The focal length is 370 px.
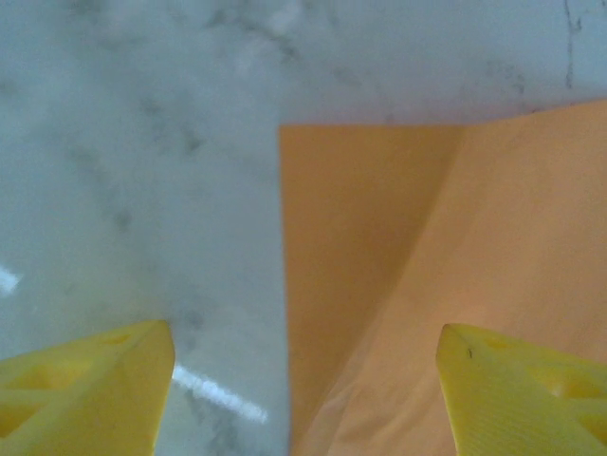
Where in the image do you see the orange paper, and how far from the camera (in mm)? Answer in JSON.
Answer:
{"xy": [455, 247], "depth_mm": 118}

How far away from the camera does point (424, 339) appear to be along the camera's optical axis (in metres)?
0.127

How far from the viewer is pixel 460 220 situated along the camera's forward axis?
11.5 centimetres

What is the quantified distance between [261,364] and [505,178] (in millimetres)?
94

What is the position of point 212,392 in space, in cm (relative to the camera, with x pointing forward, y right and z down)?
(10.5, -2.5, 4.7)

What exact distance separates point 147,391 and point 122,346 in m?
0.013

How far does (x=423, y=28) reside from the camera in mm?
92

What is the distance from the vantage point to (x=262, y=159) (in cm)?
8.9

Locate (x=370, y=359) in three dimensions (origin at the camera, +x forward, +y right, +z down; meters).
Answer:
(0.121, 0.022, 0.044)

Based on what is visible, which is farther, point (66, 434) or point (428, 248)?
point (428, 248)

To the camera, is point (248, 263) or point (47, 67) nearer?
point (47, 67)

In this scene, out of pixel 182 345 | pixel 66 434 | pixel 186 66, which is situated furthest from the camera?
pixel 182 345

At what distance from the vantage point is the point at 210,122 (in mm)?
82

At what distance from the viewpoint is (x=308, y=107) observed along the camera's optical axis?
8.8cm

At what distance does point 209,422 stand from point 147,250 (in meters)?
0.057

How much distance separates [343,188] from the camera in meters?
0.098

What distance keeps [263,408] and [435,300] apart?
0.065 meters

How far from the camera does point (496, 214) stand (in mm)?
119
